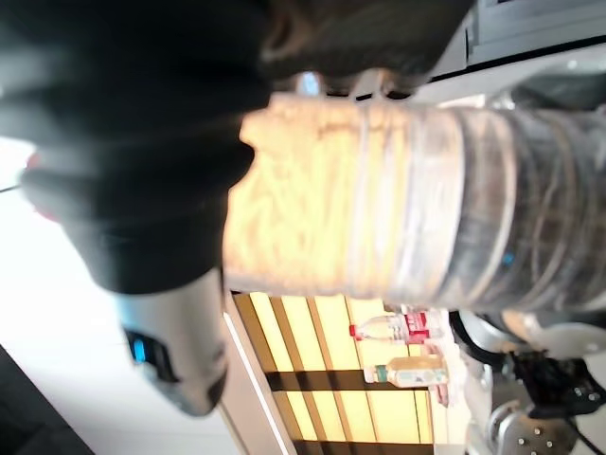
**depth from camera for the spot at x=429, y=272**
That's 0.122 metres.

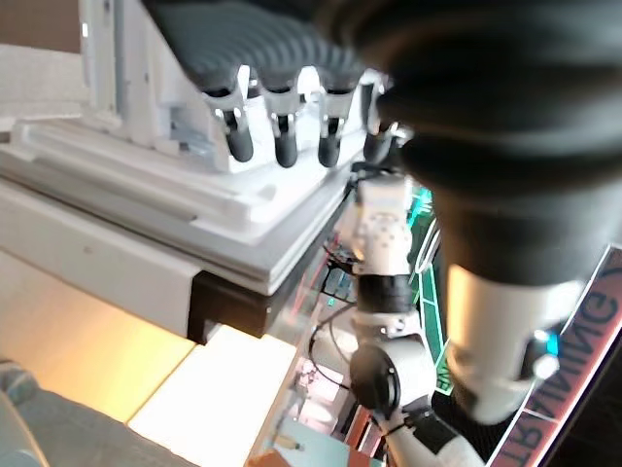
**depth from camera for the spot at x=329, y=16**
That's 0.059 metres.

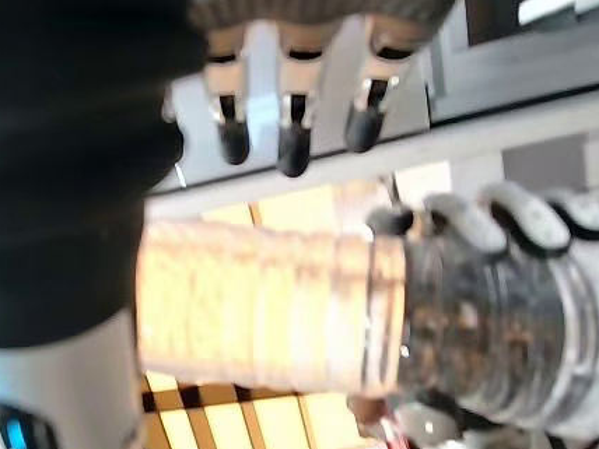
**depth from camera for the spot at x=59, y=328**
That's 0.058 metres.

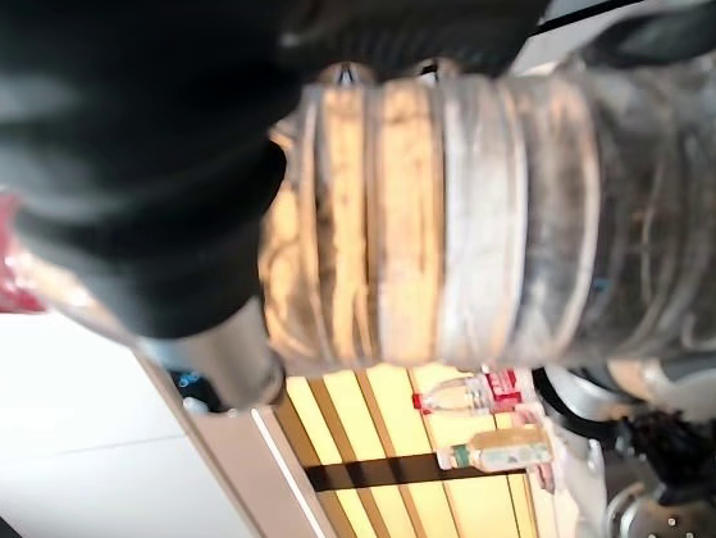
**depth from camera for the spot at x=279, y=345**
That's 0.123 metres.

